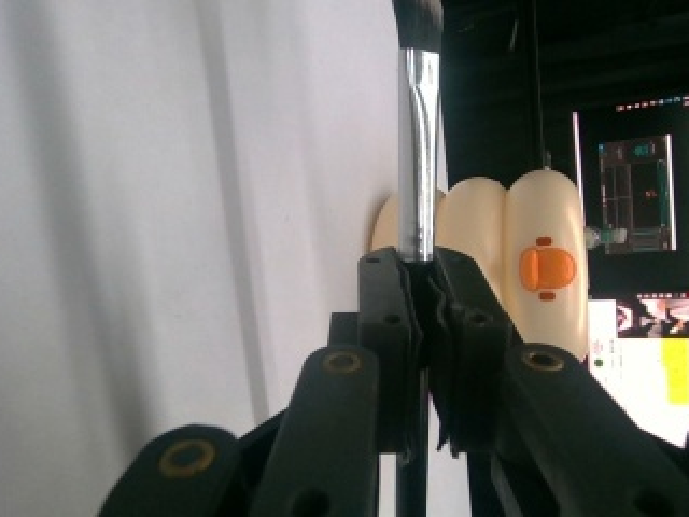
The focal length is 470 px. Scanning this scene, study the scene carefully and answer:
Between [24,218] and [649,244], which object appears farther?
[649,244]

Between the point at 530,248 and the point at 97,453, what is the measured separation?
0.16 m

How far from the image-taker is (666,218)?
1.48 metres

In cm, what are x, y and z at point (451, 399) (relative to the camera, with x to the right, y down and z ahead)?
(1.8, 2.4, 7.7)

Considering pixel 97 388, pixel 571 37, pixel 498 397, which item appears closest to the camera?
pixel 498 397

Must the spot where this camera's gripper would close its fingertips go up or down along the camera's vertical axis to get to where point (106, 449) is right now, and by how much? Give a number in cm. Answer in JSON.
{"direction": "down", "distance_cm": 3.3}

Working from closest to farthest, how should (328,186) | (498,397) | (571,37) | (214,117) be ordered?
(498,397) → (214,117) → (328,186) → (571,37)

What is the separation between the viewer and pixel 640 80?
1768mm

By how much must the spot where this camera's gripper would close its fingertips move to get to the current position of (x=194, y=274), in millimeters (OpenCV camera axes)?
(-54, -2, 12)

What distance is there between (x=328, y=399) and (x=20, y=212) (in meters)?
0.07

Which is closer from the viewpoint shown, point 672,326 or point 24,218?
point 24,218

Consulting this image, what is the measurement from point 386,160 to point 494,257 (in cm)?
10.3

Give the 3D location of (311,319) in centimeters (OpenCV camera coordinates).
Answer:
(-1.2, 2.4, 18.2)

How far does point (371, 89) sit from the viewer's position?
253mm

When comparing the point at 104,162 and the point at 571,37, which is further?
the point at 571,37

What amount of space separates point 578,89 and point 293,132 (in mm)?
2036

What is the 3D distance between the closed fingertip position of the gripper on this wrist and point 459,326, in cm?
3.6

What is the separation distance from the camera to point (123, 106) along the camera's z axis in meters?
0.10

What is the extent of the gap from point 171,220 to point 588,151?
1702mm

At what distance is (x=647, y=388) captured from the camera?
1584 millimetres

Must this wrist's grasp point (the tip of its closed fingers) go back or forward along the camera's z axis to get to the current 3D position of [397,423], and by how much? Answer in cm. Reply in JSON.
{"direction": "back", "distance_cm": 3.3}

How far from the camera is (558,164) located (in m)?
1.64

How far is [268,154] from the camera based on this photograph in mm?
158

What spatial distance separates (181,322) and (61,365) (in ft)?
0.10

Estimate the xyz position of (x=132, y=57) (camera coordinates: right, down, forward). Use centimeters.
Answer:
(-4.8, -4.5, 10.8)

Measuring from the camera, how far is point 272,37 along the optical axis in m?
0.16

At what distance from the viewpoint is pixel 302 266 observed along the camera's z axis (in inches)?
6.94
